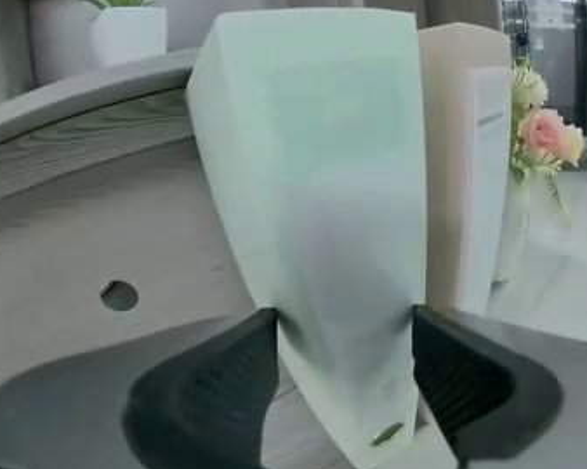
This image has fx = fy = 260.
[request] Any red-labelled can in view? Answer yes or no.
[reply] no
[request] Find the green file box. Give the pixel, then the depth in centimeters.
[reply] [316, 191], 6.2 centimetres
